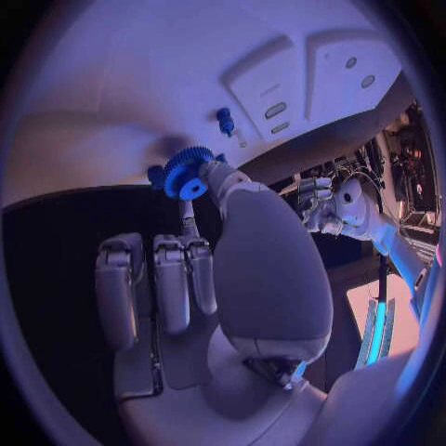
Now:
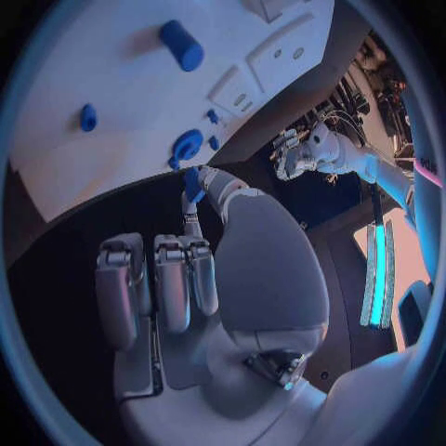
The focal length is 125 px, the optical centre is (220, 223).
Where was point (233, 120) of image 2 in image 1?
[256, 141]
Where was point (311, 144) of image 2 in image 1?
[339, 201]
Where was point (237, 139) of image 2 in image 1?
[251, 168]
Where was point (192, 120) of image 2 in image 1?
[189, 115]
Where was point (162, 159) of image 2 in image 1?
[137, 165]
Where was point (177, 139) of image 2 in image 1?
[161, 142]
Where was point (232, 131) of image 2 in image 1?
[249, 156]
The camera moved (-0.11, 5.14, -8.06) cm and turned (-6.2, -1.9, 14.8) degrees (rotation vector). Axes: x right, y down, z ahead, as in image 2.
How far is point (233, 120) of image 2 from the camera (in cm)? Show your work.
Same point in image 1: (256, 141)
Lens distortion: too large to triangulate
Depth ≈ 23.2 cm
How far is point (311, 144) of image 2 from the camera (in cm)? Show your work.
Same point in image 1: (339, 201)
Lens distortion: too large to triangulate
Depth ≈ 27.0 cm
